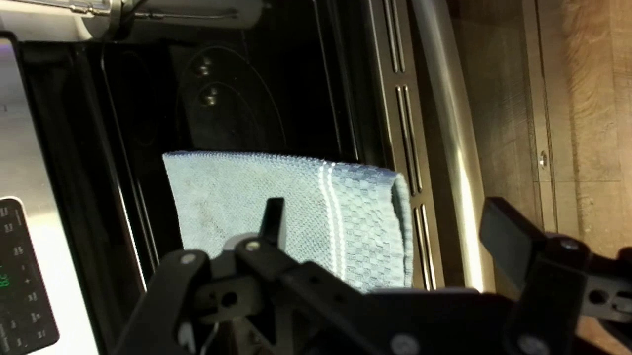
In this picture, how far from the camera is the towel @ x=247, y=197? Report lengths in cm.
39.9 centimetres
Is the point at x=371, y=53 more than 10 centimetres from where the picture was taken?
yes
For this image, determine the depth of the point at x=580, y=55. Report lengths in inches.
33.3 inches
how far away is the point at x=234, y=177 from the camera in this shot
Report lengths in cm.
40.6 centimetres
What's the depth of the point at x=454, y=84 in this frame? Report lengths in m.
0.285 metres
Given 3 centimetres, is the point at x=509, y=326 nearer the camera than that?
no
